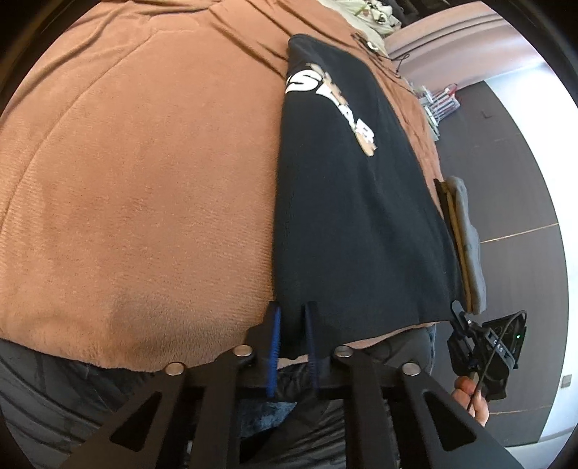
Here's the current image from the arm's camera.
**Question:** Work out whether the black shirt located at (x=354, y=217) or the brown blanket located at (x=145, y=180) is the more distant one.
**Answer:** The black shirt is further.

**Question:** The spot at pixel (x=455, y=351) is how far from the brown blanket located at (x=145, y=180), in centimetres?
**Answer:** Around 44.0 centimetres, point to point.

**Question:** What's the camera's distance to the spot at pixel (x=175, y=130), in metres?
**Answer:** About 0.104 metres from the camera.

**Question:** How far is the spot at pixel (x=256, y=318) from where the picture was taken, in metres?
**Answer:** The spot at pixel (x=256, y=318) sits about 0.118 metres away.

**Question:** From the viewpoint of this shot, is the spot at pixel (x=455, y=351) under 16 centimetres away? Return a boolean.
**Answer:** False

